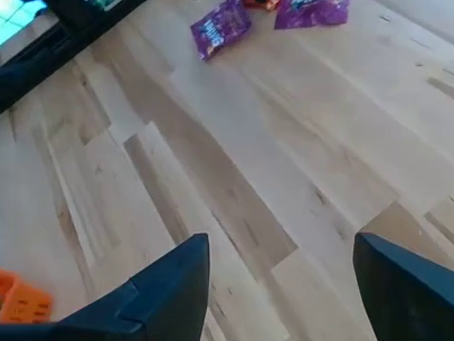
**Question:** Swinging the camera right or left: which one points it more away from the purple packet at pixel (x=315, y=2)?
**Answer:** left

**Question:** From the viewpoint of someone looking out from the camera, is the orange bucket at pixel (x=27, y=303) on their left or right?
**Answer:** left

